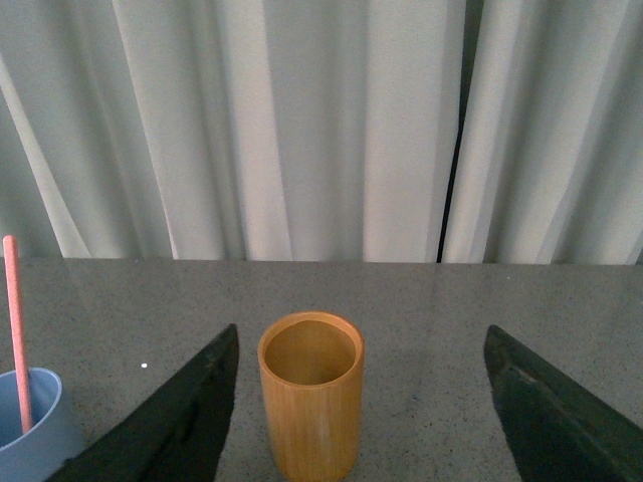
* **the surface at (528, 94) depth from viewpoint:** 548 millimeters.
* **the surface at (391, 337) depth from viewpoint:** 495 millimeters.
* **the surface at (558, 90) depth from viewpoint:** 518 millimeters.
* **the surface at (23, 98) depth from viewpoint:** 523 millimeters.
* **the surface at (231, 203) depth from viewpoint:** 655 millimeters.
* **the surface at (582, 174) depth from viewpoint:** 575 millimeters.
